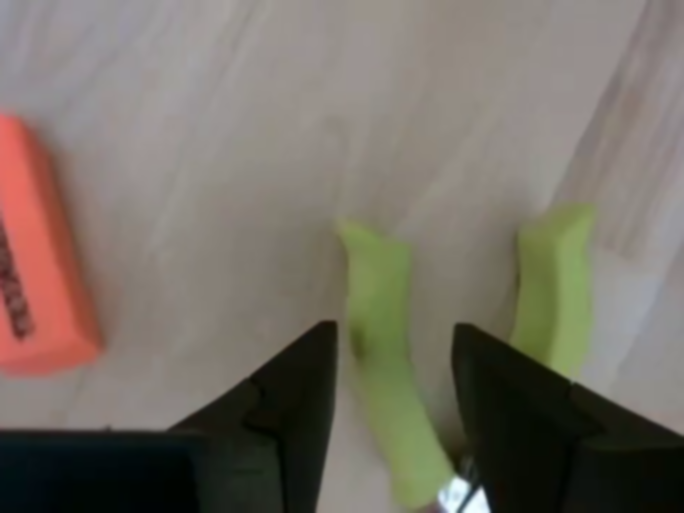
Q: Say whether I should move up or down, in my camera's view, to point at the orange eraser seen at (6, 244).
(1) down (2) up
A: (2) up
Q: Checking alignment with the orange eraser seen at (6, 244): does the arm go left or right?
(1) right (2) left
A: (2) left
